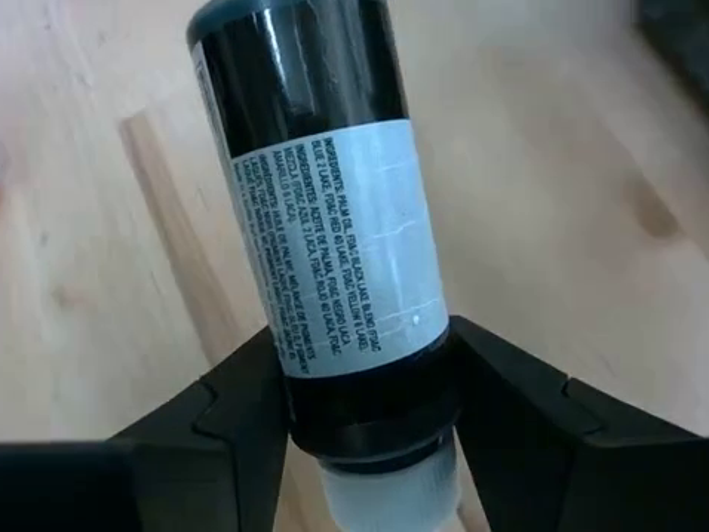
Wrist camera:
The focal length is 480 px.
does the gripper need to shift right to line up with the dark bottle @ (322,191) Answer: no
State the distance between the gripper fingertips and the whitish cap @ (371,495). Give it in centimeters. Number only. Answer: 3.3
